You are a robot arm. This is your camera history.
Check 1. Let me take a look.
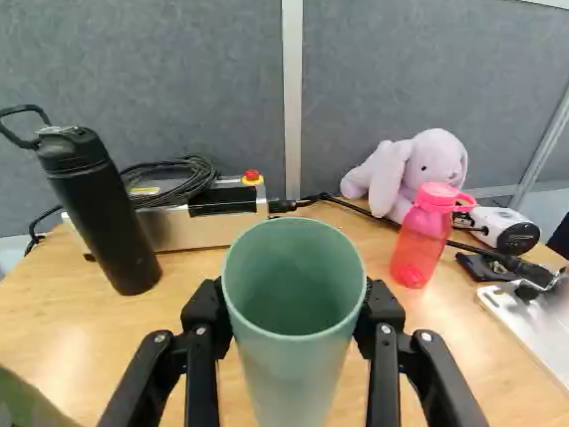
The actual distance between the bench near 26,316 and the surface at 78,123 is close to 0.401 m.
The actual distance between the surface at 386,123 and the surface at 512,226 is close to 0.381 m.
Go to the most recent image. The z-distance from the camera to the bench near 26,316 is 0.361 m.
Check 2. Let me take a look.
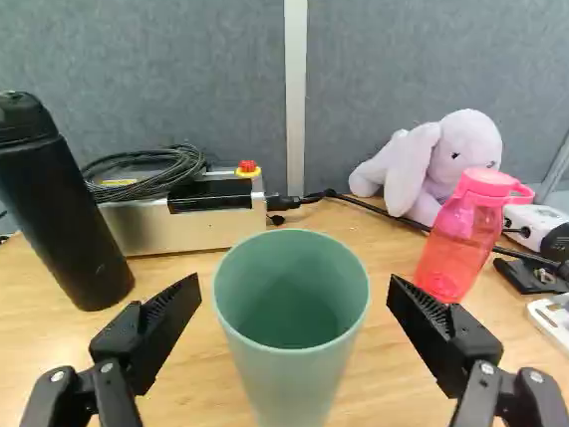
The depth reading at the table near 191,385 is 0.233 m.
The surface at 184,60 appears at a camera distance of 0.463 m.
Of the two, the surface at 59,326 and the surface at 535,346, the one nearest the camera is the surface at 535,346.
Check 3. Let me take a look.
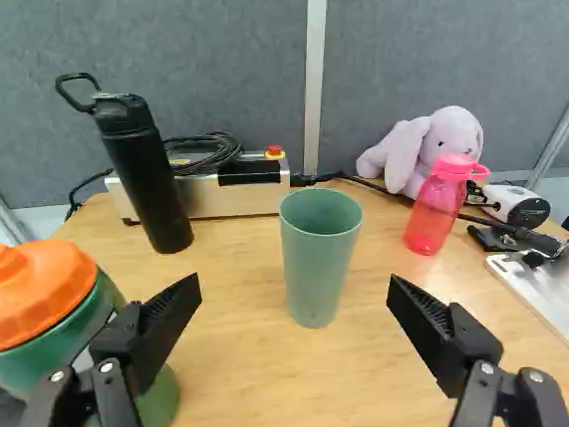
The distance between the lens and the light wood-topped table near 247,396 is 0.249 m.
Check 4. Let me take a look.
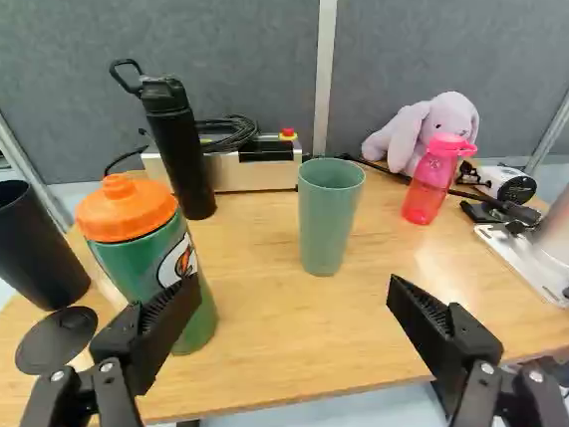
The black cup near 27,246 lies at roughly 0.283 m from the camera.
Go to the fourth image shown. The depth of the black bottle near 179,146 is 0.429 m.
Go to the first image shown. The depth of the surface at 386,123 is 0.643 m.
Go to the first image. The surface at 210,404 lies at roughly 0.086 m from the camera.
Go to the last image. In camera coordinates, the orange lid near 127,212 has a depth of 0.182 m.
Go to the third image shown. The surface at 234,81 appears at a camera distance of 0.589 m.
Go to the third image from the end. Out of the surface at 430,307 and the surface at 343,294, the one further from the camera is the surface at 343,294.
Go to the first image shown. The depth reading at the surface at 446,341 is 0.309 m.
